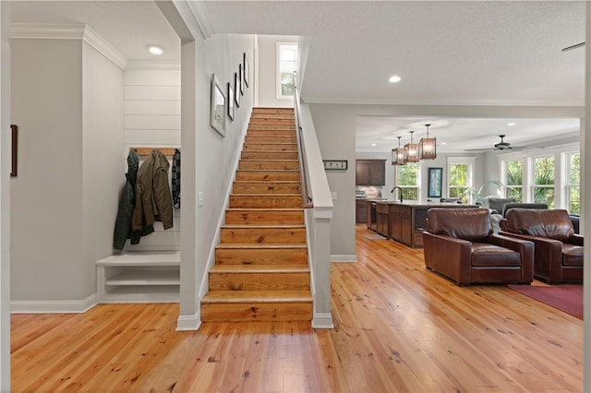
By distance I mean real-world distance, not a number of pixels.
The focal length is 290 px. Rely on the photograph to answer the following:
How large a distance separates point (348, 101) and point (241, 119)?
178 cm

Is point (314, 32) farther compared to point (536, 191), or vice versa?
point (536, 191)

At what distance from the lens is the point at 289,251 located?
9.77 feet

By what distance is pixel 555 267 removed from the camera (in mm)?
3592

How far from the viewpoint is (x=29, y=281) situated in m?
2.71

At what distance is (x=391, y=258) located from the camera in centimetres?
493

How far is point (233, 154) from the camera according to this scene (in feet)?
13.4

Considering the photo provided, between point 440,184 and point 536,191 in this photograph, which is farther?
point 440,184

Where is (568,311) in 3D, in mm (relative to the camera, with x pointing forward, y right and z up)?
(2787, 2614, -1101)

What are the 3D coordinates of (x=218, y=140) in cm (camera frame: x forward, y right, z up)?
(317, -84, 61)

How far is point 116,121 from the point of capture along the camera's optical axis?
3.25m

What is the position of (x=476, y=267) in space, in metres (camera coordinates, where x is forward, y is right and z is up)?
(3.51, 2.18, -0.85)

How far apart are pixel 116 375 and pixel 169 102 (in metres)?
2.76

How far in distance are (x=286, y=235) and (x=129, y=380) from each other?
1825mm

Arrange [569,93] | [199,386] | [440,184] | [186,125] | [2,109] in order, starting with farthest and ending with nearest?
[440,184], [569,93], [186,125], [199,386], [2,109]

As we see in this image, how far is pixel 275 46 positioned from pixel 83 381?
7.60 meters

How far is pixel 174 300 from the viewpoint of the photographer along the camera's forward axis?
3.01m

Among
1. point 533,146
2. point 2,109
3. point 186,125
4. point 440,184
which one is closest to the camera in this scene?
point 2,109

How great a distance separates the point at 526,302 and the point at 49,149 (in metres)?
4.98

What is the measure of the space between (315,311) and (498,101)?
4.66 meters

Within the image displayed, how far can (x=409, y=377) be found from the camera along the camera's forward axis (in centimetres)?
181

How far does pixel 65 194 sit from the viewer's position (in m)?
2.73
